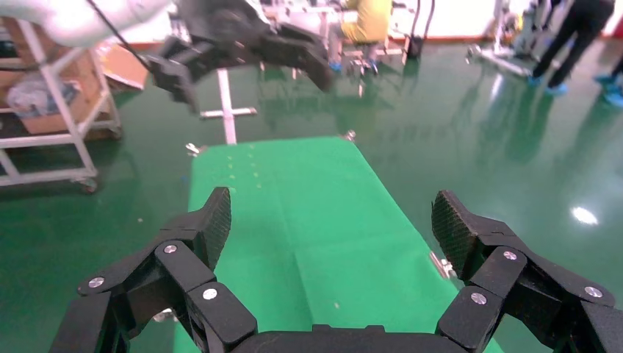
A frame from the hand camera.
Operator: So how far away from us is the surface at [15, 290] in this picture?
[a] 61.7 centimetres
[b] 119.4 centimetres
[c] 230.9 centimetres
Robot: b
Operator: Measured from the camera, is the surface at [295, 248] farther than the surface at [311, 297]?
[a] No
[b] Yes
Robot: b
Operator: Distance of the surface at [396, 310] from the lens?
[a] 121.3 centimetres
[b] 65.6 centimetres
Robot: b
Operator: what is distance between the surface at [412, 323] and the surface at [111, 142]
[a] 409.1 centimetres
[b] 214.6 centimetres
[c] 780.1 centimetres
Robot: b
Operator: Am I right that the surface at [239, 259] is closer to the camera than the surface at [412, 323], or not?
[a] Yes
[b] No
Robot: b
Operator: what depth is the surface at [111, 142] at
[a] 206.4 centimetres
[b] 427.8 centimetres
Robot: a
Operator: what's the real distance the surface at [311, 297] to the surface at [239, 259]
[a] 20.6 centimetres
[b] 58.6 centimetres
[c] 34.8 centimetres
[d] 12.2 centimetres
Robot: a
